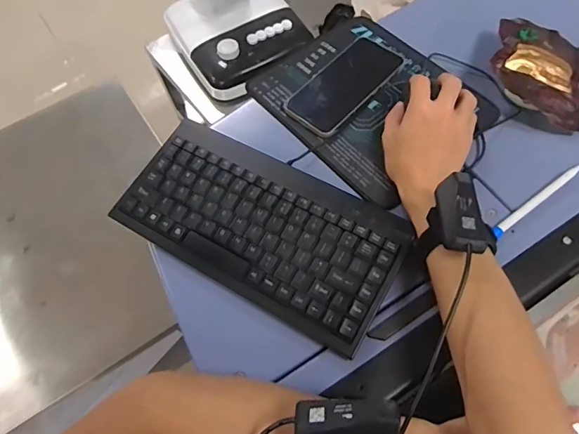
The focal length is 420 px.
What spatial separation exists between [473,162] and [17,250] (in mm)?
770

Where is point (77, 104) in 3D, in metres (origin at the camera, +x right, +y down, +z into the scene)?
(-0.443, -0.234, 0.886)

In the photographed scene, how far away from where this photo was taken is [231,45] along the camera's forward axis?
868 millimetres

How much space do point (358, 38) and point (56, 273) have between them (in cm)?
65.3

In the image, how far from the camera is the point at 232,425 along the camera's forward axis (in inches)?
12.49

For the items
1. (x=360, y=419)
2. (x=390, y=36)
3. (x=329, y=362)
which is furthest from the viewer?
(x=390, y=36)

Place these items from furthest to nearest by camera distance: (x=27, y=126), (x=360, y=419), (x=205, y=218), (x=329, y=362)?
(x=27, y=126)
(x=205, y=218)
(x=329, y=362)
(x=360, y=419)

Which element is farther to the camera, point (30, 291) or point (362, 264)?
point (30, 291)

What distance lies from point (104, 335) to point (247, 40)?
0.635m

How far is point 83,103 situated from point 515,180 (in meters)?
0.826

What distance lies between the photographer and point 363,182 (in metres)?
0.478

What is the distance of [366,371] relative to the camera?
384 mm

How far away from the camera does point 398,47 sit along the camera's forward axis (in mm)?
560

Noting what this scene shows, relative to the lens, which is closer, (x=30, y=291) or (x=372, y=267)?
(x=372, y=267)

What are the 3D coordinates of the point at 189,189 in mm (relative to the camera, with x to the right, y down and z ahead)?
(-109, -30, 460)

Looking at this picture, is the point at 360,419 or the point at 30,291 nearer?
the point at 360,419

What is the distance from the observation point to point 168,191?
0.459 meters

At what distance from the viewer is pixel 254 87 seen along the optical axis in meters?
0.550

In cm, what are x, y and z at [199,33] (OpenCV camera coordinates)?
(-19.9, -40.6, 93.6)

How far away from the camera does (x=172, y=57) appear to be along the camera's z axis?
1.027 metres

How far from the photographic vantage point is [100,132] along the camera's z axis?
860mm

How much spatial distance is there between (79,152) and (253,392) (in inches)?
27.81

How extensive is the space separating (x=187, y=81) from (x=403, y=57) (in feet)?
2.041
